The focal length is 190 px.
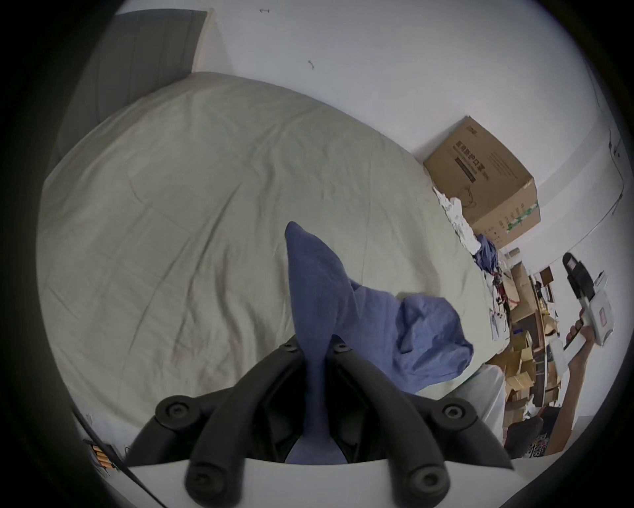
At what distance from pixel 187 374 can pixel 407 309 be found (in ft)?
1.117

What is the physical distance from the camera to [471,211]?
72.4cm

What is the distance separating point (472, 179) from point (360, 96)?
0.741 metres

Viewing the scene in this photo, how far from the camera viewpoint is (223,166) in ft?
0.935

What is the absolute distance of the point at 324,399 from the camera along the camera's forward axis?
79mm

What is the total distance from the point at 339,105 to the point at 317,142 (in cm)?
58.8

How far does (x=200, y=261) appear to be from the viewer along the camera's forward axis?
0.203 meters

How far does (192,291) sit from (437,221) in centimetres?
76.7

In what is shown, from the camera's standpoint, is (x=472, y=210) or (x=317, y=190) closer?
(x=317, y=190)

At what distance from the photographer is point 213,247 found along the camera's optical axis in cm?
21.8

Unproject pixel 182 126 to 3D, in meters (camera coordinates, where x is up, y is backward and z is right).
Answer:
(0.291, -0.284, -0.308)

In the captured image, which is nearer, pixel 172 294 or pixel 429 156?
pixel 172 294

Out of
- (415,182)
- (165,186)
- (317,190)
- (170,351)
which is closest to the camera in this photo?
(170,351)

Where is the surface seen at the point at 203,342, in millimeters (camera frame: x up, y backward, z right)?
(-94, -164, -123)

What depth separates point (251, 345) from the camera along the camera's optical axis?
188mm

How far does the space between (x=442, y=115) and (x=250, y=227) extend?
1270 millimetres

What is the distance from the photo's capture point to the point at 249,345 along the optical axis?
0.612ft

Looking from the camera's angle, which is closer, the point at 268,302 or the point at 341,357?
the point at 341,357

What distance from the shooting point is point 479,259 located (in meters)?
0.698

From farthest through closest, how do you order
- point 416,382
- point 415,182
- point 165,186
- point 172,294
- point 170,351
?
point 415,182
point 416,382
point 165,186
point 172,294
point 170,351

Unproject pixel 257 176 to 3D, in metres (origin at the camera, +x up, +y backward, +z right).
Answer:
(0.141, -0.309, -0.108)

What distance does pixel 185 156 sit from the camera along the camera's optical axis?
25.7 centimetres

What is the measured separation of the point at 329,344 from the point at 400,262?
1.098 feet
